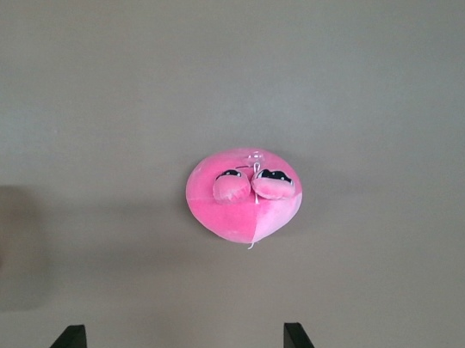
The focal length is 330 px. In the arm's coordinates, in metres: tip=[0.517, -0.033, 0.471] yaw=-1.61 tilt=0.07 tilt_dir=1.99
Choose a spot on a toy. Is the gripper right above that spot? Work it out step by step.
Toy: at (243, 189)
Where the gripper would land: (212, 214)
Gap right in the image ≈ 0.041 m
Gap up in the image ≈ 0.043 m
Image right, in the arm's axes = (cos(yaw), sin(yaw)) = (cos(-1.61), sin(-1.61)) = (-0.039, -0.999)
Image up, in the arm's axes = (-sin(yaw), cos(yaw)) = (0.999, -0.039)
Move = gap right * image right + gap up * image up = 0.041 * (-0.039, -0.999) + 0.043 * (0.999, -0.039) = (0.041, -0.043) m
New position = tip + move = (0.517, -0.033) + (0.041, -0.043) = (0.558, -0.076) m
Distance to move = sqrt(0.041^2 + (-0.043)^2) = 0.059 m
Lined up (within 0.02 m)? 0.059 >= 0.02, so no
